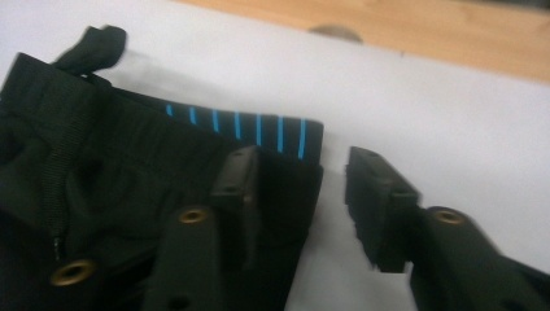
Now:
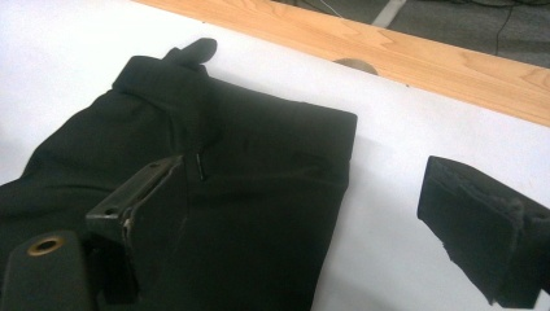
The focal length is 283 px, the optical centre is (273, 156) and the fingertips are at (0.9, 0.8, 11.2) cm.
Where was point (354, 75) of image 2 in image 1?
[333, 51]
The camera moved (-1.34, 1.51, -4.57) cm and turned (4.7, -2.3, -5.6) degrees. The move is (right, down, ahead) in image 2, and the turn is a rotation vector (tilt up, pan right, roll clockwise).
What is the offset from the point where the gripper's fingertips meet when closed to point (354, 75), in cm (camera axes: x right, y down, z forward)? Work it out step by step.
Match in image 1: (333, 51)
Lens distortion: small
Corrected for the turn = (333, 51) rotated by (-4.7, 2.3, 5.6) degrees = (352, 82)
Shift in y = 82 - 75 = 7 px, too small to triangulate
Estimated depth ≈ 22.9 cm
Right of the camera = (x - centre x) × depth / focal length = (354 - 273) × 22.9 / 283 = 6.6 cm
Down from the camera = (y - centre y) × depth / focal length = (75 - 156) × 22.9 / 283 = -6.6 cm
From the fingertips = (right, down, depth) - fingertips = (6.6, -6.6, 22.9) - (0.9, 0.8, 11.2) = (5.7, -7.4, 11.7) cm
Between the fingers? no
